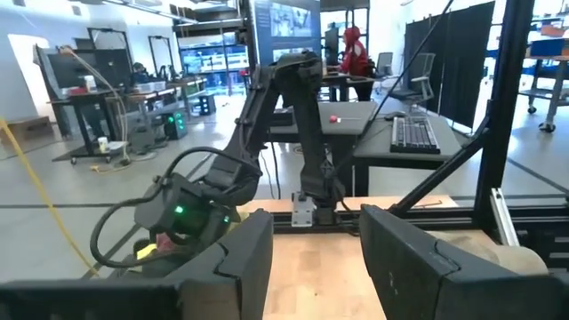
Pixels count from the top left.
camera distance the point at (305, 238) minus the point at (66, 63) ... -3.08 metres
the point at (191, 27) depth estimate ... 5.29 metres
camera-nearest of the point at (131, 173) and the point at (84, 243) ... the point at (84, 243)
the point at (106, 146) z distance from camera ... 4.05 metres
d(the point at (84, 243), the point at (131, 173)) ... 1.51 metres
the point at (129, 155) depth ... 4.26 metres
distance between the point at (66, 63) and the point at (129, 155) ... 1.42 metres
